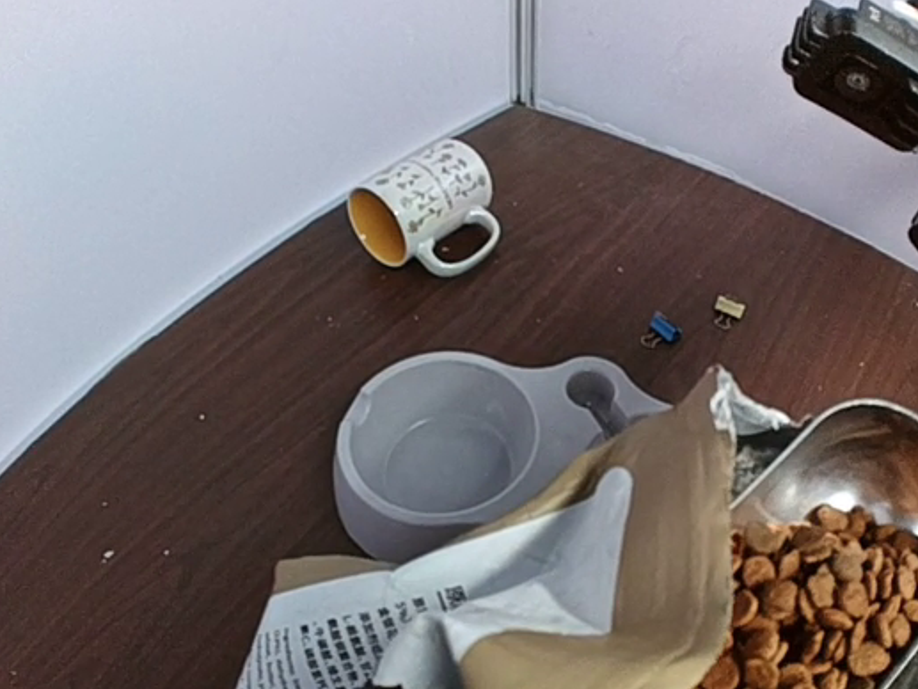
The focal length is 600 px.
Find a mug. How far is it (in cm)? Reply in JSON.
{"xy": [423, 201], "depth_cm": 50.5}
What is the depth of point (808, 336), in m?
0.507
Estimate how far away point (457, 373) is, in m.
0.422
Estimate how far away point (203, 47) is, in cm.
42.5
